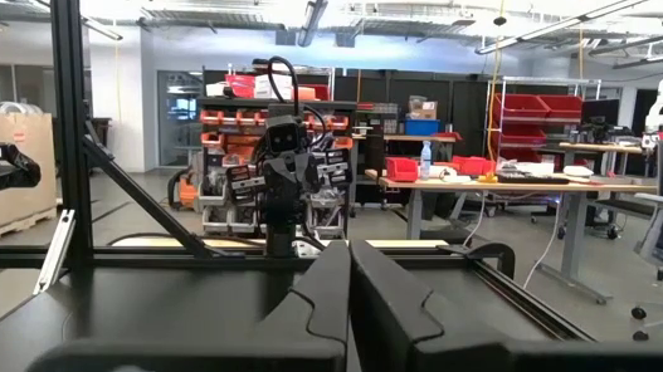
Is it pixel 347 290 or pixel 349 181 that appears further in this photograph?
pixel 349 181

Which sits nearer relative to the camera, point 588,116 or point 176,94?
point 588,116

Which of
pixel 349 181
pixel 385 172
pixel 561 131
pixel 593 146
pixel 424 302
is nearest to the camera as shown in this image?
pixel 424 302

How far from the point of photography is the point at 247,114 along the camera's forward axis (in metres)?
2.238

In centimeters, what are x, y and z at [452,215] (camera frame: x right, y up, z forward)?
(90.9, -22.5, 315.4)

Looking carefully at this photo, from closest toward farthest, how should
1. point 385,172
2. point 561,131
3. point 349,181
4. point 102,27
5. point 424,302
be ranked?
point 424,302
point 349,181
point 385,172
point 561,131
point 102,27

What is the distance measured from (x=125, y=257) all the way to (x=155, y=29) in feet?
16.118

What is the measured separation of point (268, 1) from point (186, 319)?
473.0cm

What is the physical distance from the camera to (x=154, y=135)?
194.35 inches

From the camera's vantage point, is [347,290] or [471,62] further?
[471,62]

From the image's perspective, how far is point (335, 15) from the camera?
474.7 centimetres

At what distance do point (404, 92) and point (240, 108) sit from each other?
2.165 metres

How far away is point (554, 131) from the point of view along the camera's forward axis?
12.285 feet

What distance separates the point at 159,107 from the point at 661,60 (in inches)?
237.21

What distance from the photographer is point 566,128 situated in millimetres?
3706

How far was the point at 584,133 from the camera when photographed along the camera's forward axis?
3611 mm

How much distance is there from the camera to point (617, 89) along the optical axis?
5.097m

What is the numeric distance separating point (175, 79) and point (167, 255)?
4710mm

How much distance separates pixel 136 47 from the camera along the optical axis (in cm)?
471.3

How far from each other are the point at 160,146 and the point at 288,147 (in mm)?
4880

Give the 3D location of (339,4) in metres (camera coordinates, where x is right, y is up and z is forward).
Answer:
(0.076, 2.055, 4.599)

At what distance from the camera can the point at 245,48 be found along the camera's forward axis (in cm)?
495.3

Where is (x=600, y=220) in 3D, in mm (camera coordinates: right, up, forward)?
(2537, -328, 3997)
